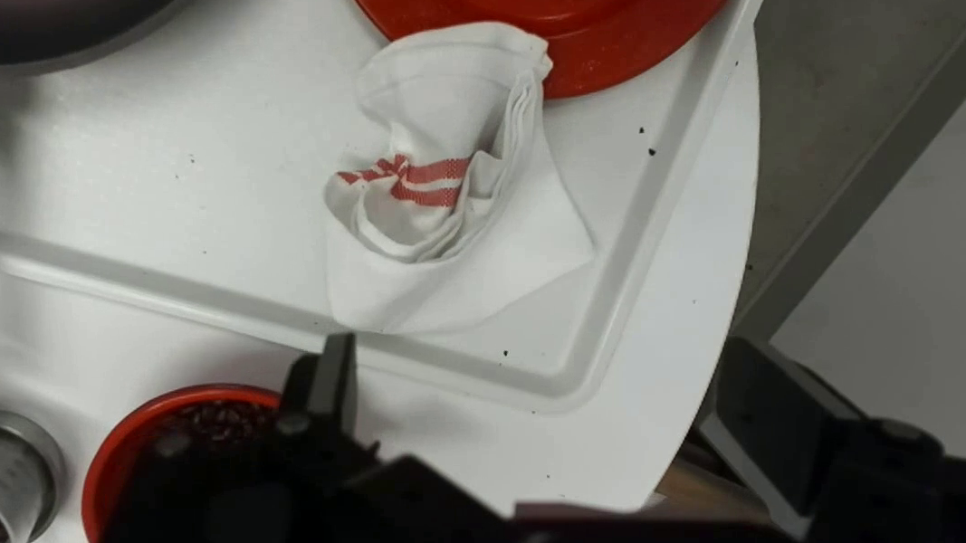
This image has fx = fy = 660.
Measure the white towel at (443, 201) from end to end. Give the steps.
Actual size ≈ 17.3 cm
Edges: (406, 37), (472, 324)
Apparent size = √((472 - 406)² + (324 - 37)²) = 294 px
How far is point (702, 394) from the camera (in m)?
0.459
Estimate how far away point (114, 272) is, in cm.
39.5
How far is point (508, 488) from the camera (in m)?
0.470
